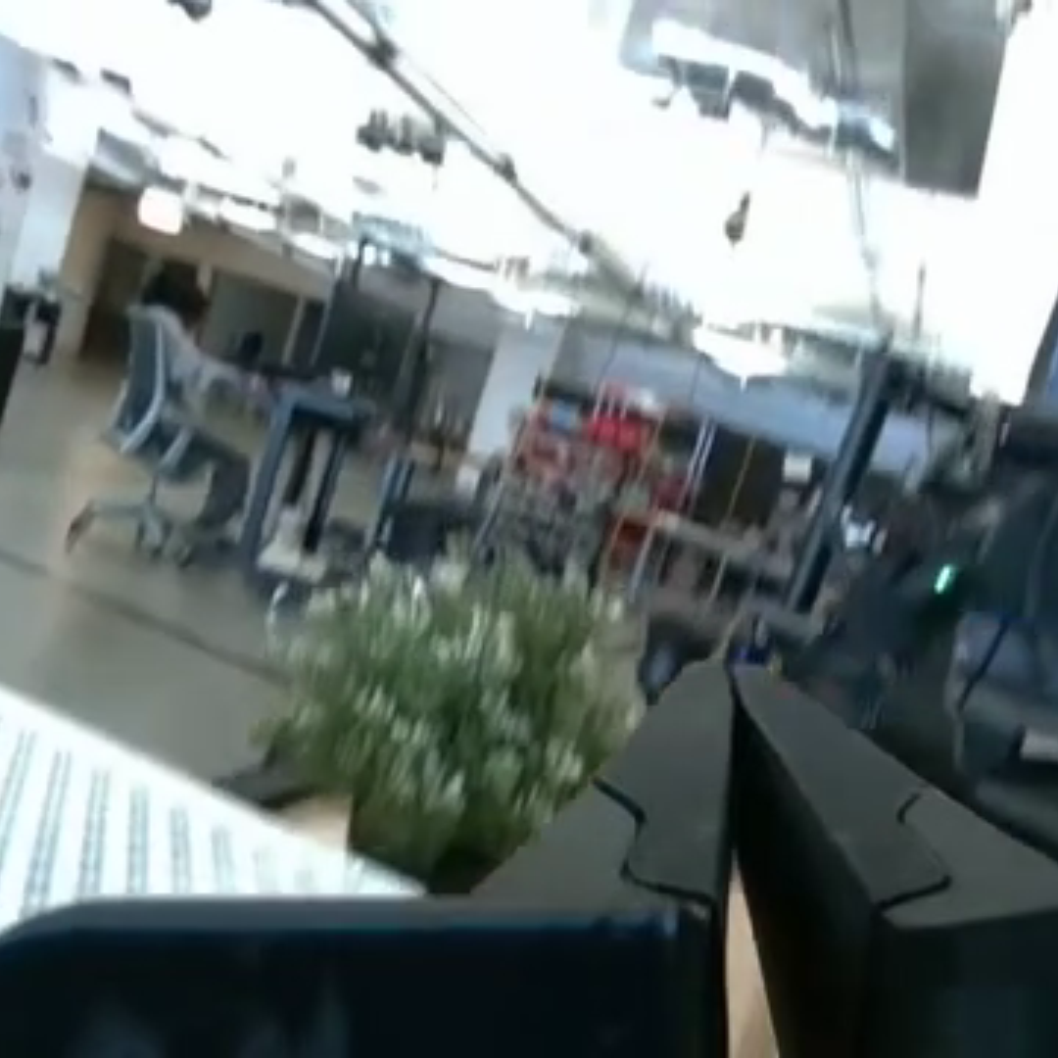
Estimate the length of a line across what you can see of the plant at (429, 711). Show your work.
Physical span: about 14.7 cm
Edge pixels: (347, 789), (570, 580)
Span in pixels = sqrt((570 - 347)^2 + (789 - 580)^2) = 306 px
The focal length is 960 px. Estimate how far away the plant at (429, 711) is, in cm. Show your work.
Depth = focal length * physical span / span in pixels = 960 * 14.7 / 306 = 46.1 cm
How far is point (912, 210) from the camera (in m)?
4.269
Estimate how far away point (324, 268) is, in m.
4.438
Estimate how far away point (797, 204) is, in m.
4.241
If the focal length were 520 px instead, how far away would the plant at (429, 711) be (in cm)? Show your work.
Depth = focal length * physical span / span in pixels = 520 * 14.7 / 306 = 25.0 cm
